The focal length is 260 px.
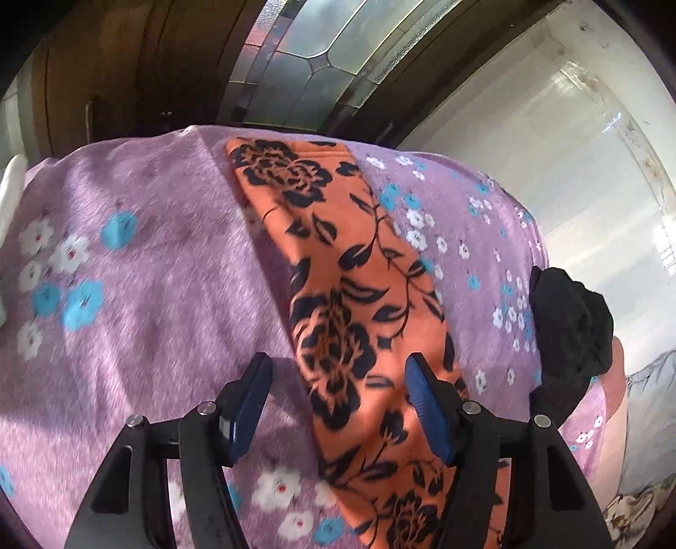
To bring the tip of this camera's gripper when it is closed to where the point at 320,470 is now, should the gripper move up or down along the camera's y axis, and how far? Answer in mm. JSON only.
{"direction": "down", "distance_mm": 62}

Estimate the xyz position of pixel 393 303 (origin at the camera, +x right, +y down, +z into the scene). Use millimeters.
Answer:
(40, 9, 180)

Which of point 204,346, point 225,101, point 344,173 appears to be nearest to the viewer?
point 204,346

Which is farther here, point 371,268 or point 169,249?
point 371,268

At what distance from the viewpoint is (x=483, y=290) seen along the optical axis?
281 mm

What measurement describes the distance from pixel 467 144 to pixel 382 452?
35.10 inches

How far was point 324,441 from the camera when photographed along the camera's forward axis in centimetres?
11.4

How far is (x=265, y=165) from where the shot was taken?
162 millimetres

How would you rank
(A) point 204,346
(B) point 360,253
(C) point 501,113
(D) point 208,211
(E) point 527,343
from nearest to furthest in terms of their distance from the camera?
(A) point 204,346, (D) point 208,211, (B) point 360,253, (E) point 527,343, (C) point 501,113

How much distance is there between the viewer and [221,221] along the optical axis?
0.445 ft

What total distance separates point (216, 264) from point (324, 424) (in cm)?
9.9

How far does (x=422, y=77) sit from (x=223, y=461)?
81.4 cm

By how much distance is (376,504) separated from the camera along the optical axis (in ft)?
0.358

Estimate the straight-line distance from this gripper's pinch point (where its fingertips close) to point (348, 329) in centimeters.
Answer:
2.5

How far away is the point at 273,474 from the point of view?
0.102 m

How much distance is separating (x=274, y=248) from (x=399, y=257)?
0.093 m

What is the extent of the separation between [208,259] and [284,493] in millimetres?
128

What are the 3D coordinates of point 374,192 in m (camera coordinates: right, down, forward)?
(0.037, -0.095, 0.237)

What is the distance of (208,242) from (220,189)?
4.0cm

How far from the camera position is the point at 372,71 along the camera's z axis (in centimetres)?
45.8

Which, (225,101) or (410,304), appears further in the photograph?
(225,101)

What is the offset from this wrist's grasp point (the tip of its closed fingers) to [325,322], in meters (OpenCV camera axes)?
(-0.006, -0.018, 0.003)

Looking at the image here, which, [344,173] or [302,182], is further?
[344,173]

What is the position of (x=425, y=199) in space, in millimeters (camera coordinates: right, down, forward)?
(106, -109, 285)

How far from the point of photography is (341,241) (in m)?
0.170

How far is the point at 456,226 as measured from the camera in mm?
298

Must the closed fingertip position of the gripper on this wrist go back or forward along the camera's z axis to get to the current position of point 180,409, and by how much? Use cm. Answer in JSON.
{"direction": "back", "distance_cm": 3.9}
